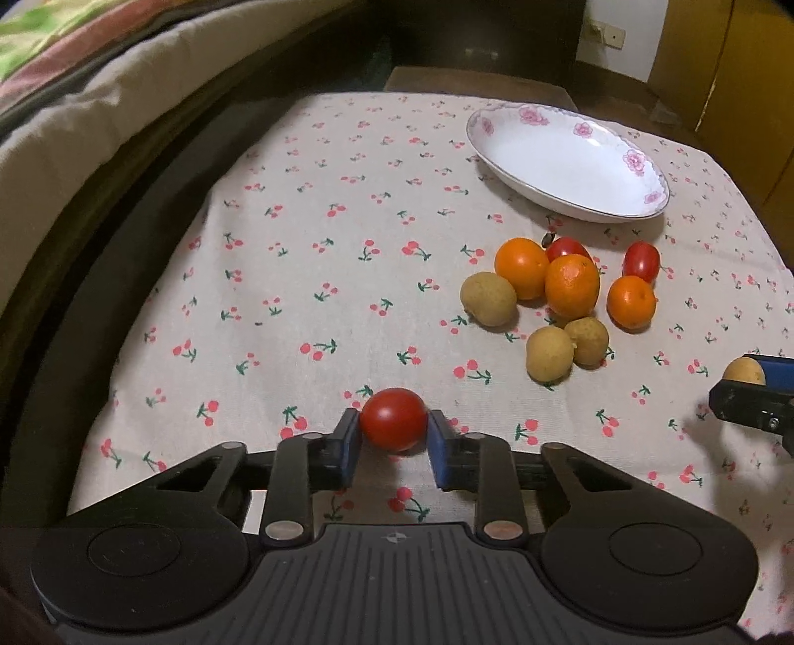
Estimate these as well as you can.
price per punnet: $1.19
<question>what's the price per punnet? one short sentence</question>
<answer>The price is $1.19 per punnet.</answer>
<question>How far does the red cherry tomato @ (393, 419) lie from the point of view of this shot? Answer in a sentence.</question>
<answer>From the look of it, the red cherry tomato @ (393, 419) is 5.6 inches from the camera.</answer>
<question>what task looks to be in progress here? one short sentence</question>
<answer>Grippers are picking up small fruits and vegetables from a table, probably to put them on the plate.</answer>
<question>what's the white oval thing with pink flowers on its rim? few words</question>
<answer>a shallow plate or dish</answer>
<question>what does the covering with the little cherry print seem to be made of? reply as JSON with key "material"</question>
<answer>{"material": "fabric"}</answer>
<question>Looking at the red cherry tomato @ (393, 419), how wide is it? Answer in a sentence.</question>
<answer>The breadth of the red cherry tomato @ (393, 419) is about 1.1 inches.</answer>
